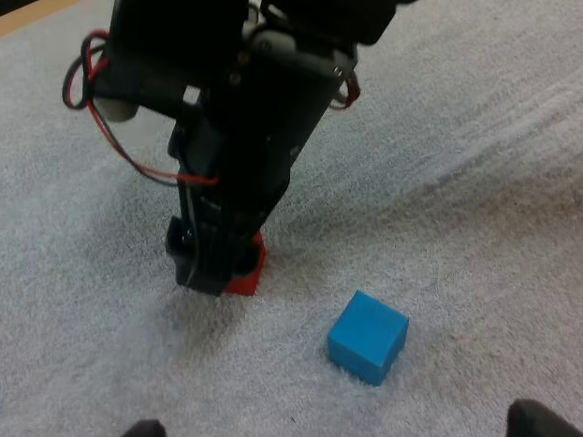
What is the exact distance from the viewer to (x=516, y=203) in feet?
1.316

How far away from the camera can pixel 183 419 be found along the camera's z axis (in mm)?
324

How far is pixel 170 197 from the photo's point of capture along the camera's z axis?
0.386 m

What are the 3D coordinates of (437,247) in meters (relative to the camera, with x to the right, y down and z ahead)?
(0.098, 0.020, 0.381)

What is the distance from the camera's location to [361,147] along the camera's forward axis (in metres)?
0.429

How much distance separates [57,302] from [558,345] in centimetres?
30.2

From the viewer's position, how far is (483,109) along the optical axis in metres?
0.452

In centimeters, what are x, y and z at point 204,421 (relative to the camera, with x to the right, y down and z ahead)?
(-4.9, 11.6, 32.4)

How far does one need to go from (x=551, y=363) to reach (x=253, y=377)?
175mm

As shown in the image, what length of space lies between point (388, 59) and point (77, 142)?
0.856 ft

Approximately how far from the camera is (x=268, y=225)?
0.391m

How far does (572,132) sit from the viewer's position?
434mm

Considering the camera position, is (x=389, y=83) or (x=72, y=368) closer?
(x=72, y=368)

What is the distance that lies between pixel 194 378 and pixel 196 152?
0.468 ft

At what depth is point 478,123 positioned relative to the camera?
0.444 metres

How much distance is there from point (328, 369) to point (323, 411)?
0.081 feet

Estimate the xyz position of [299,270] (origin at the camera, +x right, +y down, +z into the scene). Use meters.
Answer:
(0.005, 0.034, 0.370)

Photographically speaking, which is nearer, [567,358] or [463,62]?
[567,358]

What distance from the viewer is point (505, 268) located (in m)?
0.370

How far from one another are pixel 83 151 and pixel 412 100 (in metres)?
0.253

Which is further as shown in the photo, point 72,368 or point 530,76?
point 530,76
